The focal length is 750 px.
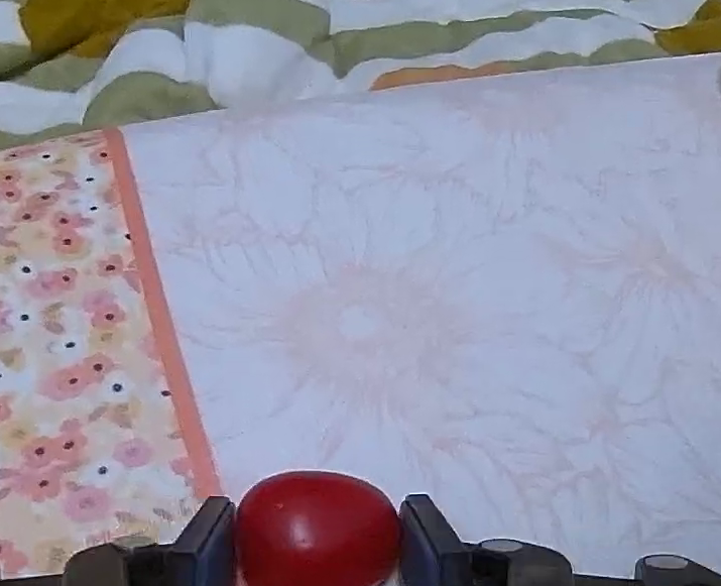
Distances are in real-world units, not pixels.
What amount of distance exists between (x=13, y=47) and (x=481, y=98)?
0.432 meters

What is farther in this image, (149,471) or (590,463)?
(590,463)

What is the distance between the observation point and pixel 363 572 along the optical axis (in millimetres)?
141

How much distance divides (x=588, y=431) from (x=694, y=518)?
39mm

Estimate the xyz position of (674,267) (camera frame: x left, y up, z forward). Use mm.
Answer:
(-107, 10, 243)

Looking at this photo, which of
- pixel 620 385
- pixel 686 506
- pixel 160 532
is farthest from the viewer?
pixel 620 385

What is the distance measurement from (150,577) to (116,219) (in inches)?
5.32

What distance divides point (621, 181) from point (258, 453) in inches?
6.73

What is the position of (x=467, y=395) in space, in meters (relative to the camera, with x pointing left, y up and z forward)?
(-0.028, -0.027, 0.197)

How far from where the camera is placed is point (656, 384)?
0.210 m

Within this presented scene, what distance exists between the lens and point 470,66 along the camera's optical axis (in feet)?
1.962

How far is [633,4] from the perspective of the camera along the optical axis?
30.30 inches

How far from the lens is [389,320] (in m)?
0.208

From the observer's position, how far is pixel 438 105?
276mm

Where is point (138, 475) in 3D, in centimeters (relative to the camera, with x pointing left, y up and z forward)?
(5.1, -4.2, 16.7)

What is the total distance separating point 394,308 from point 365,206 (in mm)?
40

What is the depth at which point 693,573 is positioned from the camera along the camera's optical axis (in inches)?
3.74

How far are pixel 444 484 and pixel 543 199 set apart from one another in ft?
0.375

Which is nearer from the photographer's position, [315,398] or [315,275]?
[315,398]

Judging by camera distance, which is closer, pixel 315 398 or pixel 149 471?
pixel 149 471

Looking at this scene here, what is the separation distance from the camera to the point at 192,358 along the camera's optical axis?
0.190m

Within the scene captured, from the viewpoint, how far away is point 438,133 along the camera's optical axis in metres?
0.264

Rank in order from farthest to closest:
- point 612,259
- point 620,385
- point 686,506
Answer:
point 612,259 → point 620,385 → point 686,506
